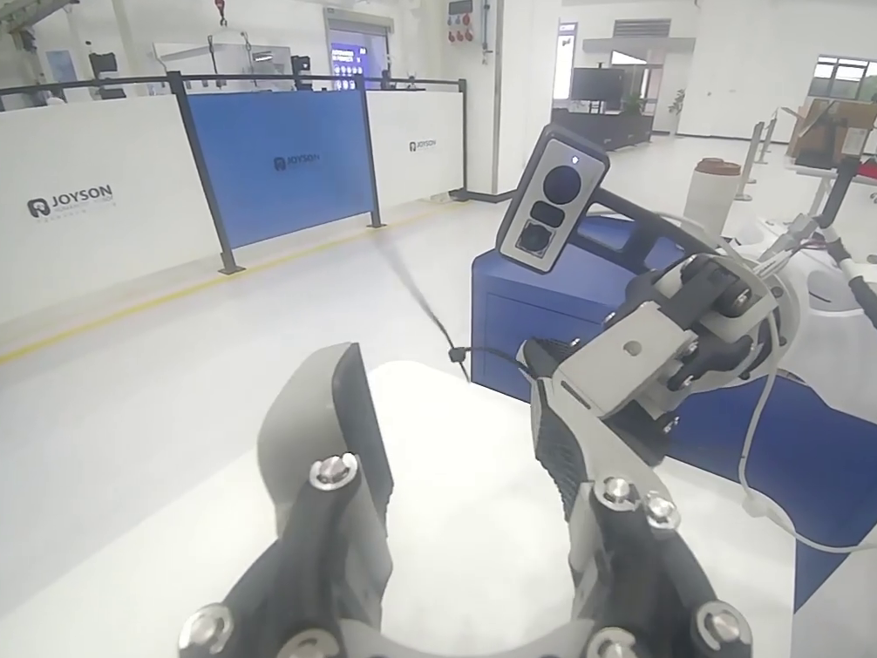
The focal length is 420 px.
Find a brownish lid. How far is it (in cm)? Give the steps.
Pixel: (718, 167)
Edges: (697, 164), (740, 168)
Apparent size = √((740 − 697)² + (168 − 164)²) = 43 px
Real size ≈ 7.1 cm
Depth = focal length × real size ÷ apparent size = 420 × 7.1 ÷ 43 = 69.3 cm
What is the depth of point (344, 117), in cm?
314.3
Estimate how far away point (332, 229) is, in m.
3.697
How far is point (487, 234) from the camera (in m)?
3.594
